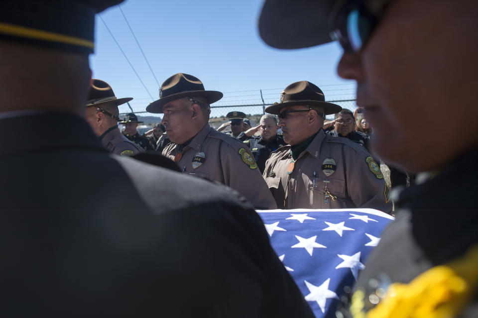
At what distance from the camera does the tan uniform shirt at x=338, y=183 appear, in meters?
Maybe 1.691 m.
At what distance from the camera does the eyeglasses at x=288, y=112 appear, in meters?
Maybe 1.891 m.
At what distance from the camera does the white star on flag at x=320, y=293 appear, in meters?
Maybe 1.072 m.
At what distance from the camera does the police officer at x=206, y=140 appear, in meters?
Maybe 1.958 m.
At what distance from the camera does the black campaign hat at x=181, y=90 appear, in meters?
Maybe 2.013 m.
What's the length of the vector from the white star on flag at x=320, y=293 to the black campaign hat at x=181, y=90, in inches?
Close to 49.0 in.
